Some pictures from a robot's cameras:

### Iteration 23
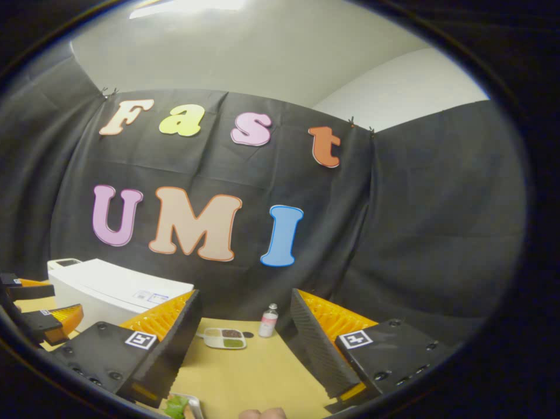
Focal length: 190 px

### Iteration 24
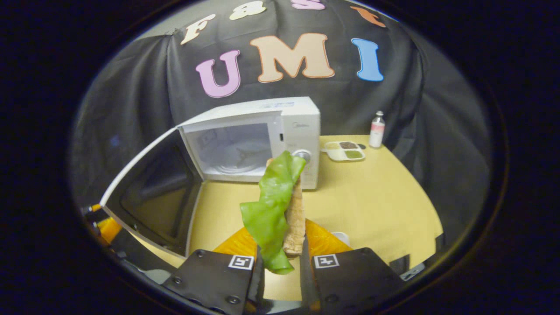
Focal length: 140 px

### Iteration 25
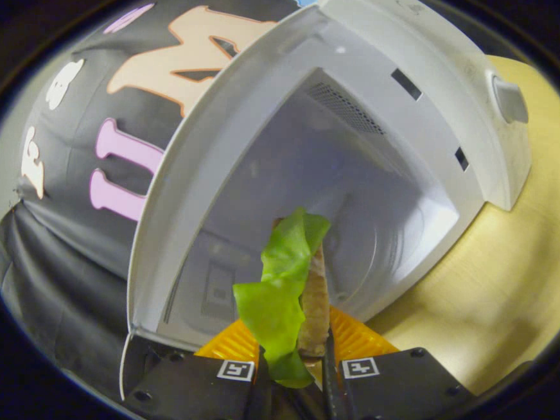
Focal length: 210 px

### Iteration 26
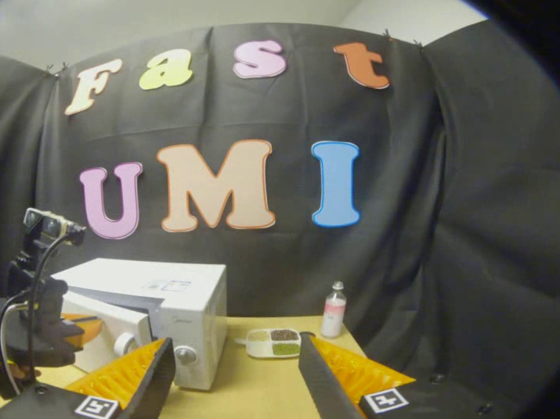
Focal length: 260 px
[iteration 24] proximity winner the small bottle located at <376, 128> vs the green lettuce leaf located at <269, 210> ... the green lettuce leaf
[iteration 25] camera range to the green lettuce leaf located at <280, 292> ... 9.2 cm
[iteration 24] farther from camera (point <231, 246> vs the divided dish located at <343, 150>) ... the divided dish located at <343, 150>
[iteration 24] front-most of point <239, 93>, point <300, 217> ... point <300, 217>
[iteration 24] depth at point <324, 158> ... 53.2 cm
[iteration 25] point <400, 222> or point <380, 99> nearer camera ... point <380, 99>
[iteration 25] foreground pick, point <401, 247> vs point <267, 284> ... point <267, 284>
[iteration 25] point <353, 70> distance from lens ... 7.2 cm
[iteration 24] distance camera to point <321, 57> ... 44.8 cm
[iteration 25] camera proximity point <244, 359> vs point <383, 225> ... point <244, 359>
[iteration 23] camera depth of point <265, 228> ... 79.3 cm
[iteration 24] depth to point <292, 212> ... 10.8 cm
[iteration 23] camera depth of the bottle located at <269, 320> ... 60.4 cm
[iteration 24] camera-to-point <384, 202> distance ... 31.0 cm
